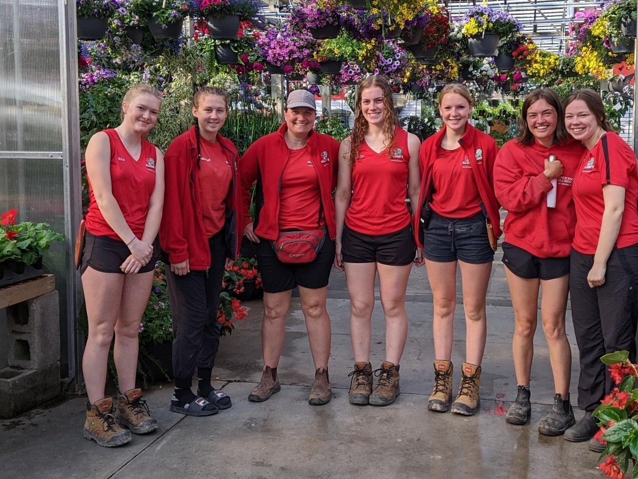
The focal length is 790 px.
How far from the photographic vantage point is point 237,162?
4.00m

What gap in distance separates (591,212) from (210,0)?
477cm

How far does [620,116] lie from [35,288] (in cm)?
724

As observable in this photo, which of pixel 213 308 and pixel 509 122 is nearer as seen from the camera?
pixel 213 308

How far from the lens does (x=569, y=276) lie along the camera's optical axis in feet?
11.5

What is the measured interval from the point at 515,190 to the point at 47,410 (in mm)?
2598

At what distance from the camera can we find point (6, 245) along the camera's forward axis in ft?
13.2

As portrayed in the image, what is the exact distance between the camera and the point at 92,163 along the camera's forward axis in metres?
3.39

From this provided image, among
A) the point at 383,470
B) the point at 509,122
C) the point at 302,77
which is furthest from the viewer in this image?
the point at 509,122

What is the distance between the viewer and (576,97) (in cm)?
338

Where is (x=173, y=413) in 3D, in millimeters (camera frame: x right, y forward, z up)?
(-720, 3994, -859)

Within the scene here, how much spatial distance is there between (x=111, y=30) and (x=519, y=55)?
578 centimetres

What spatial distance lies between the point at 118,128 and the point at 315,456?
1.69 meters

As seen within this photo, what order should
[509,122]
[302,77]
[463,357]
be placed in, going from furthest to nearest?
[509,122], [302,77], [463,357]

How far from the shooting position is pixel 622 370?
3158 millimetres

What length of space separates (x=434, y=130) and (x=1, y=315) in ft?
30.3

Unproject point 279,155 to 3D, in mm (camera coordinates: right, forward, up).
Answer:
(-196, 3899, 413)

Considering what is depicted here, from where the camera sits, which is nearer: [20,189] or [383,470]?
[383,470]

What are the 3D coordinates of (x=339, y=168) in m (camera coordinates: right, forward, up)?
(0.10, 4.01, 0.36)

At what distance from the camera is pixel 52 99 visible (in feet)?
14.4

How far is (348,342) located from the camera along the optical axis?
530 centimetres

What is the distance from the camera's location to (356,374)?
4.14 meters

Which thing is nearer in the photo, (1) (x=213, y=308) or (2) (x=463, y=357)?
(1) (x=213, y=308)
